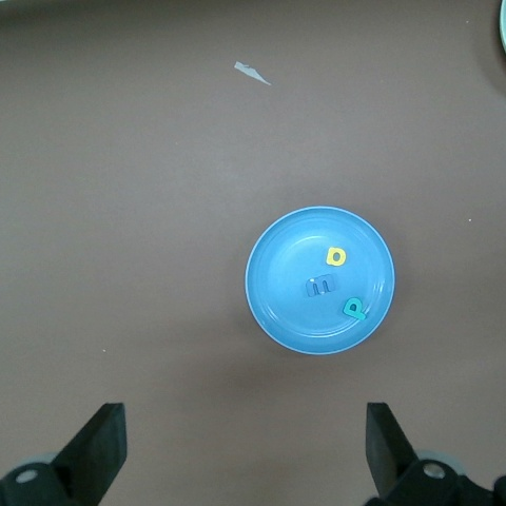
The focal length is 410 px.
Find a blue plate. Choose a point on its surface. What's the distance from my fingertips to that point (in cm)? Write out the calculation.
Where the fingertips would meet: pixel (247, 412), depth ~ 16.4 cm
Blue plate: pixel (319, 268), depth ~ 55.3 cm
Forward = object depth - fingertip depth = 55.3 - 16.4 = 38.9 cm
Right of the fingertips ~ 7.4 cm
Down from the fingertips ~ -4.8 cm
Straight-line distance = sqrt(forward**2 + right**2 + down**2) = sqrt(38.9**2 + 7.4**2 + (-4.8)**2) = 39.9 cm
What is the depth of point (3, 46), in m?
0.535
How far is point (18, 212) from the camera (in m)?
0.552
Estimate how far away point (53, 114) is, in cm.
54.3
